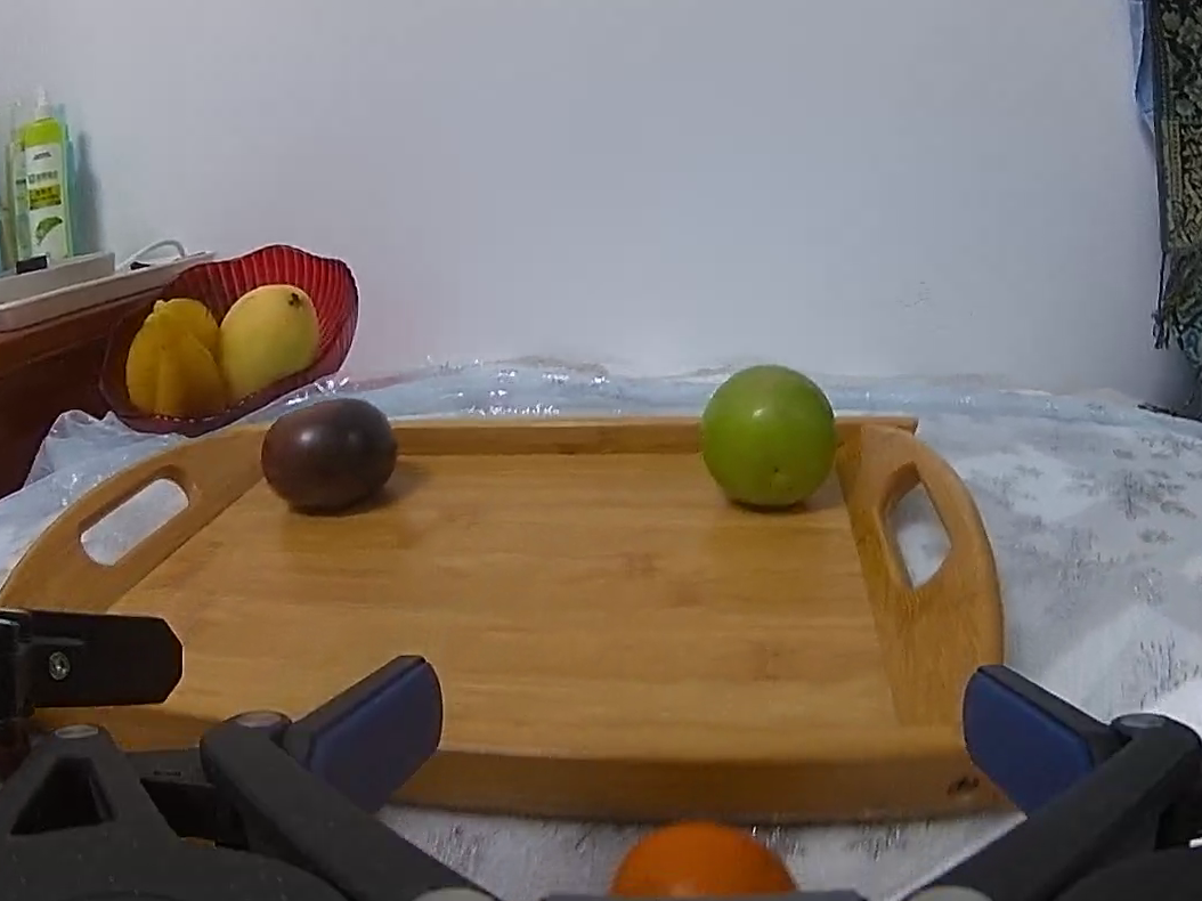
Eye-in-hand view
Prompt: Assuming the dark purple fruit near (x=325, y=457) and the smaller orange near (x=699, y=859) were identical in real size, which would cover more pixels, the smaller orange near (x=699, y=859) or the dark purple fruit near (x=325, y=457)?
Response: the smaller orange

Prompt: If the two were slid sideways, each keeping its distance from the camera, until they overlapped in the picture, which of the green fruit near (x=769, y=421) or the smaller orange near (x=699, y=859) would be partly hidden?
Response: the green fruit

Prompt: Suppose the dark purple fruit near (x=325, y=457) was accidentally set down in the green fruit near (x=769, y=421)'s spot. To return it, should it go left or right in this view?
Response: left

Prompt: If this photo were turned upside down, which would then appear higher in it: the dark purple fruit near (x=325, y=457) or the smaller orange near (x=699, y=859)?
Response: the smaller orange

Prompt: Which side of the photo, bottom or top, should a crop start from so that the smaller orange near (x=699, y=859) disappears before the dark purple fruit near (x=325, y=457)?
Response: bottom

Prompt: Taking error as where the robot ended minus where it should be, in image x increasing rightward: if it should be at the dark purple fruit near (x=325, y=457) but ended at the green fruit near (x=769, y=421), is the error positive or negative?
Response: positive

